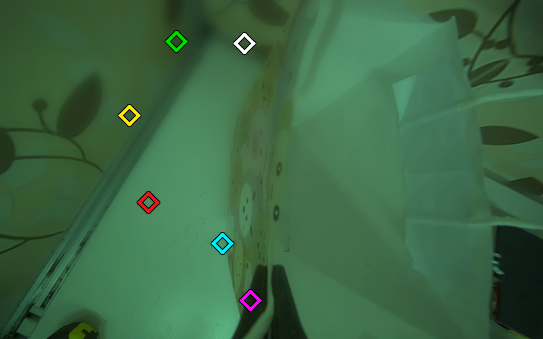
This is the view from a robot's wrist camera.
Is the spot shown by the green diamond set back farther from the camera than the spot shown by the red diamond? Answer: yes
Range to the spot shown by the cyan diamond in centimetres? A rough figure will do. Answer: Somewhere near 38 cm.
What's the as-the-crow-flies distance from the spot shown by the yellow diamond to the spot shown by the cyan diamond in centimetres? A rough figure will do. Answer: Around 34 cm.
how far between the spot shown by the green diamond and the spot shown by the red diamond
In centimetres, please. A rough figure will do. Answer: That's roughly 37 cm.
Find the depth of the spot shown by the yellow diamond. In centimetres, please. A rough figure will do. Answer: 42 cm from the camera.
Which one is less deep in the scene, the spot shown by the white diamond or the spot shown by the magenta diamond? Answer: Pretty sure it's the spot shown by the magenta diamond.
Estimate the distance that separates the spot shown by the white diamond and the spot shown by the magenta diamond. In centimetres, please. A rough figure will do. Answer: Just about 58 cm.
